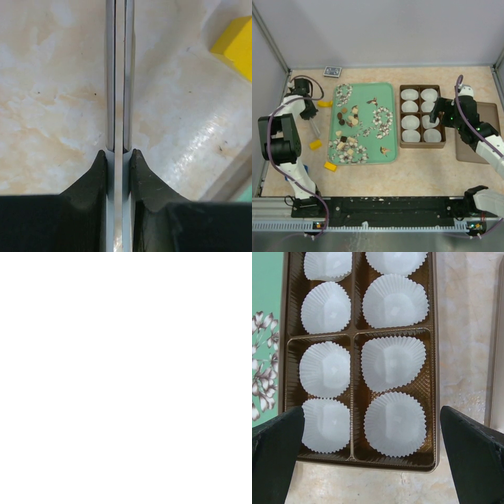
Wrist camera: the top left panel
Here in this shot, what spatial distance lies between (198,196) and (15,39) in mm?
189

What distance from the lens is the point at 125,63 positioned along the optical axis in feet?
0.490

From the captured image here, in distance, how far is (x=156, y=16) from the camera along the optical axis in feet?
0.482

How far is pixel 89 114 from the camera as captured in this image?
0.564 ft

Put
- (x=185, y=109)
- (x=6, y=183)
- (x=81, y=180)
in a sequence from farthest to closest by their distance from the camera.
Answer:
(x=6, y=183)
(x=185, y=109)
(x=81, y=180)

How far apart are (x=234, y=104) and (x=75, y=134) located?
0.121 m

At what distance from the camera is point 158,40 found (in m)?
0.152

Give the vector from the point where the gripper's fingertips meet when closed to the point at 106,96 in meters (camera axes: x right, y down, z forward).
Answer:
(-0.010, -0.040, 0.009)

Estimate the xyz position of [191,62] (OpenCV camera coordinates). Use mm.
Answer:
(45, -44, 157)

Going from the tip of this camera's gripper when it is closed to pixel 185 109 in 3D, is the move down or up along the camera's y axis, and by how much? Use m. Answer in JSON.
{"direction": "up", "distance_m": 0.032}

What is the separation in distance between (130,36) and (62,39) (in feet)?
0.153

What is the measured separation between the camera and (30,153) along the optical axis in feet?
0.608

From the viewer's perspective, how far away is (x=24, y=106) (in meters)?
0.171

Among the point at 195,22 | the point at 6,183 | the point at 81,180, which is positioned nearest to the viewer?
the point at 81,180

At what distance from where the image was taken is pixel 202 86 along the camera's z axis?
0.532ft

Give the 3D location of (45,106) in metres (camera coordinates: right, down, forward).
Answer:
(-0.061, -0.015, 0.171)

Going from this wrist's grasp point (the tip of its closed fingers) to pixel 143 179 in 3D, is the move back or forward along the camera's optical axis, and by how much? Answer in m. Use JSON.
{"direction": "back", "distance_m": 0.053}

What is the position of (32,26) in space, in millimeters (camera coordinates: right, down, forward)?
(-63, -67, 151)

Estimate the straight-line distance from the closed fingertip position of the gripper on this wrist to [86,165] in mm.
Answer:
50

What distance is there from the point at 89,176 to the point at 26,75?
0.104m

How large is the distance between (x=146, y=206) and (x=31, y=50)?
139mm

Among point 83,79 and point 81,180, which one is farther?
point 83,79

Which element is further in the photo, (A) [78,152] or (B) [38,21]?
(A) [78,152]

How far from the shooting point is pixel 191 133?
0.175 metres

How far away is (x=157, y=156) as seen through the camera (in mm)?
183

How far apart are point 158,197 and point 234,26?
119mm

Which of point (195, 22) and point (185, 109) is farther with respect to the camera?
point (185, 109)
